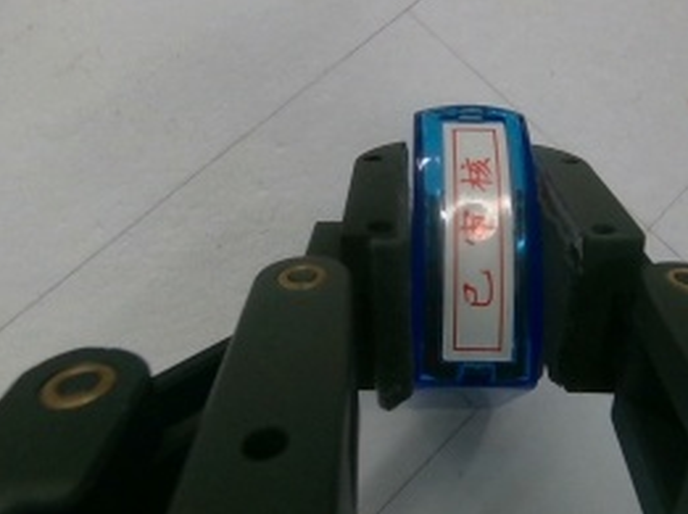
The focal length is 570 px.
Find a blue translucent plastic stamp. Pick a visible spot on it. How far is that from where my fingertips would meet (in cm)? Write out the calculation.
Where the fingertips would meet: pixel (452, 223), depth ~ 10.8 cm
Blue translucent plastic stamp: pixel (475, 204), depth ~ 10.1 cm
Ahead = object depth - fingertip depth = 10.1 - 10.8 = -0.7 cm
Right of the fingertips ~ 0.4 cm
Down from the fingertips ~ -0.3 cm
Straight-line distance = sqrt(ahead**2 + right**2 + down**2) = sqrt((-0.7)**2 + 0.4**2 + (-0.3)**2) = 0.9 cm
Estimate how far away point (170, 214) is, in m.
0.145
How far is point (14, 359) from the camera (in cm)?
13.3
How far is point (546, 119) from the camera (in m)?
0.157
